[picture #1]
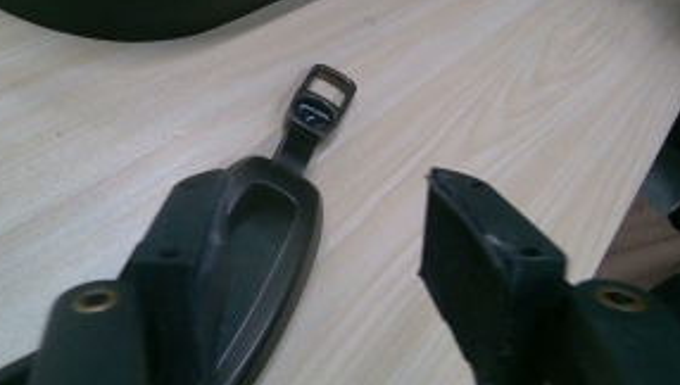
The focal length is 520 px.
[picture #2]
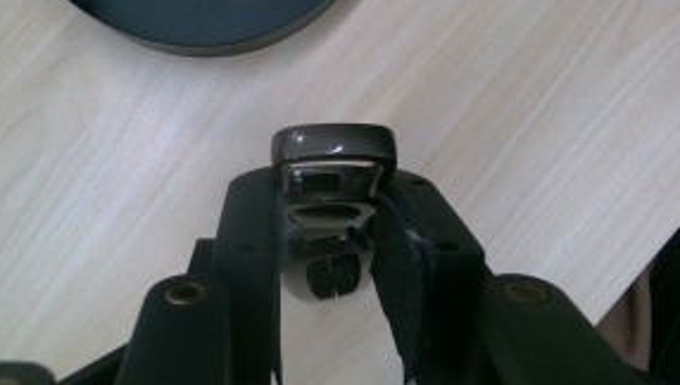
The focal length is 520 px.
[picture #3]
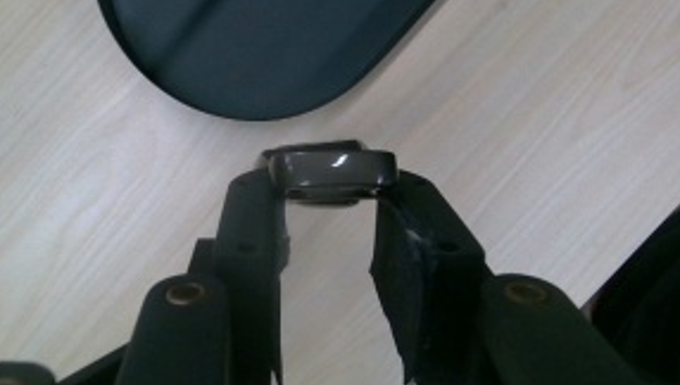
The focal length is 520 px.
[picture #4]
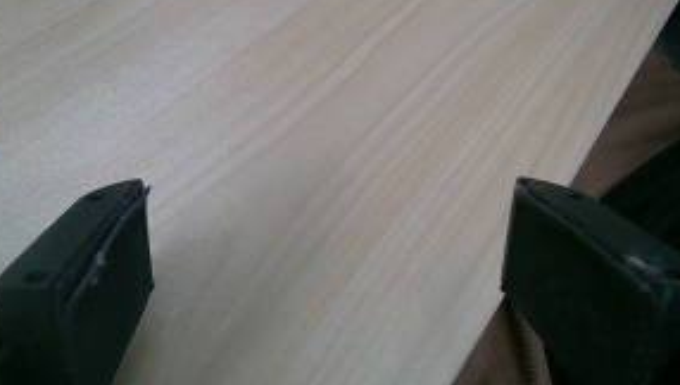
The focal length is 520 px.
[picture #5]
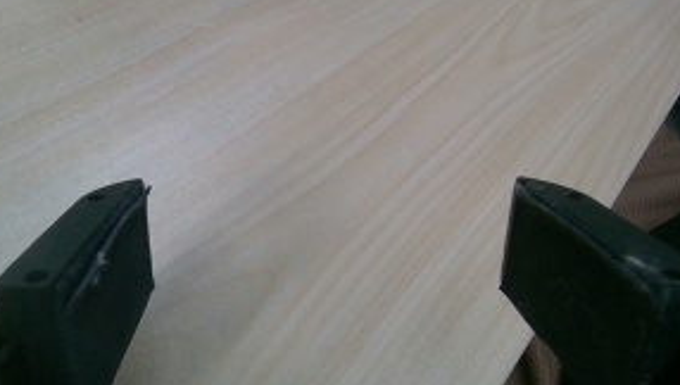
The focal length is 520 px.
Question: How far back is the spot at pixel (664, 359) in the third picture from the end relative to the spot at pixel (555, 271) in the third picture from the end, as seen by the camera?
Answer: About 6.3 centimeters

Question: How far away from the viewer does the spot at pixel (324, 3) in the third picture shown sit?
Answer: About 26.6 centimeters

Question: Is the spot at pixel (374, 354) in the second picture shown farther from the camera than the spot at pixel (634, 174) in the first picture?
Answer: No

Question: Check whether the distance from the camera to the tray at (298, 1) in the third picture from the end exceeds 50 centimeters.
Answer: No

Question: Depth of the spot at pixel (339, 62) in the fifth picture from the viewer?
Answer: About 18.7 centimeters

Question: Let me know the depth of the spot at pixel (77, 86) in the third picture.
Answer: About 25.1 centimeters

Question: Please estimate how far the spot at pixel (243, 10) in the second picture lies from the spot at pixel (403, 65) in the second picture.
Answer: About 7.2 centimeters

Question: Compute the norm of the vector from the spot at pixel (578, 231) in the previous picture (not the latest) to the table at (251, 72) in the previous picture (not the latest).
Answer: About 10.3 centimeters

